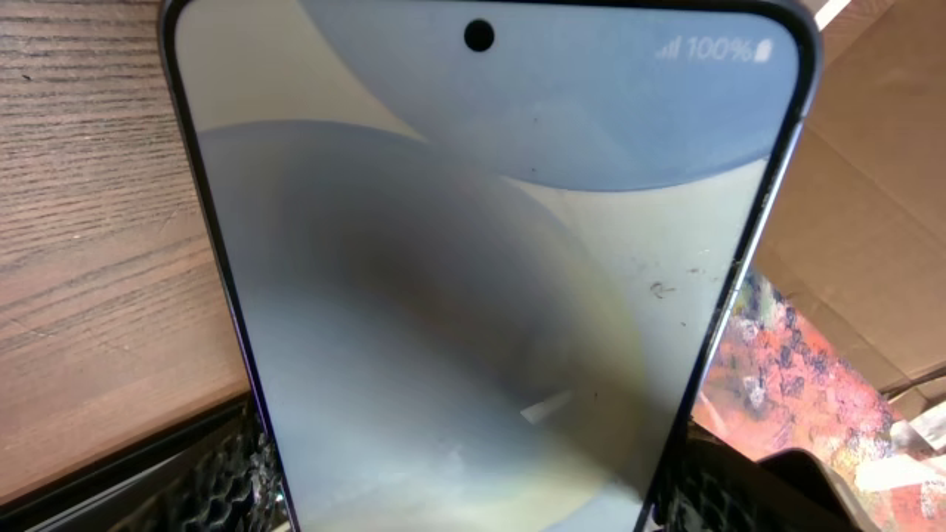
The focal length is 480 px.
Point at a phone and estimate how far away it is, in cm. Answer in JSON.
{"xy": [488, 167], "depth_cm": 6.0}
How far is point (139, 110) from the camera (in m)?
0.135
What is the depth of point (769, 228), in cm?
82.5
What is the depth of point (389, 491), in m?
0.092
